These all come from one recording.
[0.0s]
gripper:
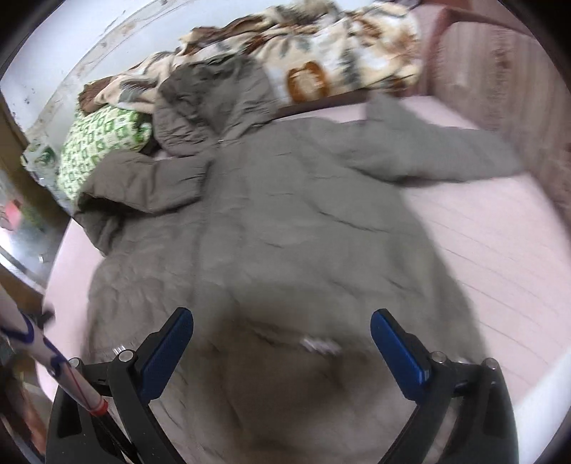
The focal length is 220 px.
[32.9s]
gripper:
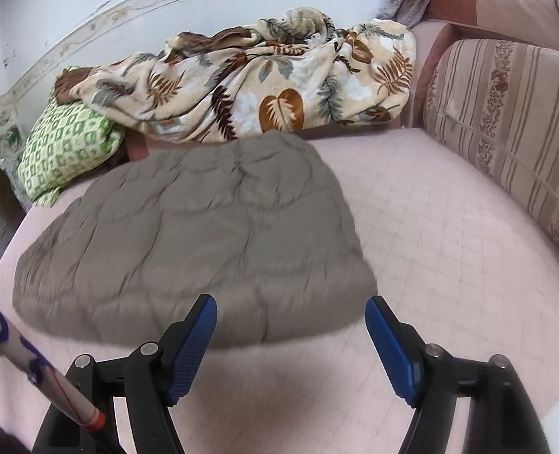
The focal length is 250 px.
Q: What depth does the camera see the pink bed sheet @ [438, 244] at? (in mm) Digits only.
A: 301
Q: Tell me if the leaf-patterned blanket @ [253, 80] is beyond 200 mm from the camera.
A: Yep.
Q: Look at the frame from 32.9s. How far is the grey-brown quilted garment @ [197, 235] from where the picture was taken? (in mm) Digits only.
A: 240
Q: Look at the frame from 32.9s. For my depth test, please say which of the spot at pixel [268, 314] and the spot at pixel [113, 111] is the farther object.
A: spot at pixel [113, 111]
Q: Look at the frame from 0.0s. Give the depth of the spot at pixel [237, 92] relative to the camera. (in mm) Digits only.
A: 405
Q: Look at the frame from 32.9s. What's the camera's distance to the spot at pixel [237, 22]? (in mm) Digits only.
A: 632
